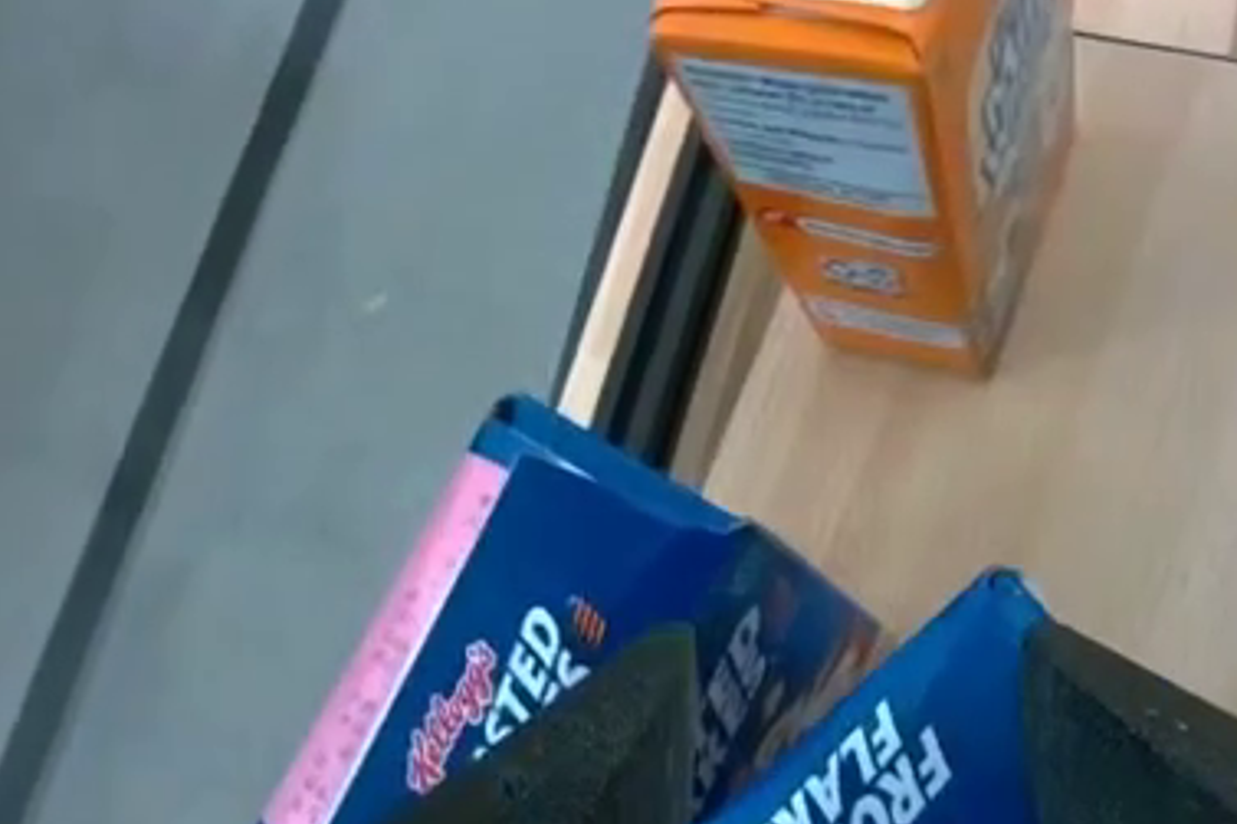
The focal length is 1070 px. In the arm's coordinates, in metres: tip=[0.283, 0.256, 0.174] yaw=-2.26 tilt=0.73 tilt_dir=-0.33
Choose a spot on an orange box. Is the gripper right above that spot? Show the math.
Orange box: at (861, 11)
Spot straight below the gripper: (874, 676)
Error right in the picture ≈ 0.001 m
Error up in the picture ≈ 0.087 m
Picture right, in the arm's axes = (cos(yaw), sin(yaw)) = (cos(-2.26), sin(-2.26)) = (-0.636, -0.772)
Picture up, in the arm's axes = (-sin(yaw), cos(yaw)) = (0.772, -0.636)
Move = error right × picture right + error up × picture up = 0.001 × (-0.636, -0.772) + 0.087 × (0.772, -0.636) = (0.067, -0.056) m
Target = tip + move = (0.283, 0.256) + (0.067, -0.056) = (0.350, 0.200) m
Distance to move = √(0.067² + (-0.056)²) = 0.087 m
Lined up (within 0.02 m)? 0.087 ≥ 0.02, so no
